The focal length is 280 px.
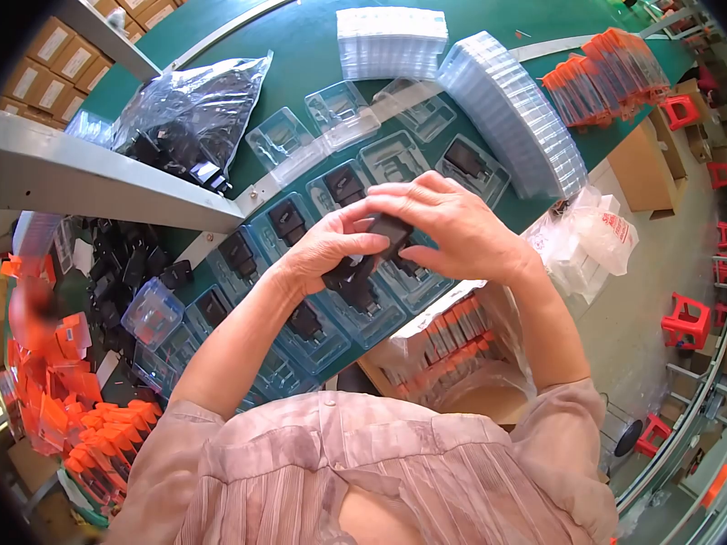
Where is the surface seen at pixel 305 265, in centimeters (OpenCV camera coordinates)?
(-5.9, -0.8, 28.0)

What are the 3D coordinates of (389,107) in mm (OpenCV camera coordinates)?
(40, -279, 409)

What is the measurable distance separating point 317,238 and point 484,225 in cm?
16.1

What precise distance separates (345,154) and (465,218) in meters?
0.273

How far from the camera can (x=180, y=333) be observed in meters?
0.426

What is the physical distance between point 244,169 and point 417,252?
0.332m

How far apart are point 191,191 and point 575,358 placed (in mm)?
471

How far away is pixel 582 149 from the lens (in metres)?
0.529

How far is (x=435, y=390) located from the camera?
86.5 cm

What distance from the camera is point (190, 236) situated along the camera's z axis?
47.2cm

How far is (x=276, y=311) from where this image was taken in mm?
292

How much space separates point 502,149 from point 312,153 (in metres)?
0.325

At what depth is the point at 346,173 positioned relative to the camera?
0.400 metres

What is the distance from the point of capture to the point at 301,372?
43.8cm

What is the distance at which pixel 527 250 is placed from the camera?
0.729ft

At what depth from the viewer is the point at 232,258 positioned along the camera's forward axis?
40.7 centimetres

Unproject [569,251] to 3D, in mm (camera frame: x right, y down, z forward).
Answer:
(1004, -119, 1088)

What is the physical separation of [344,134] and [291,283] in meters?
0.278
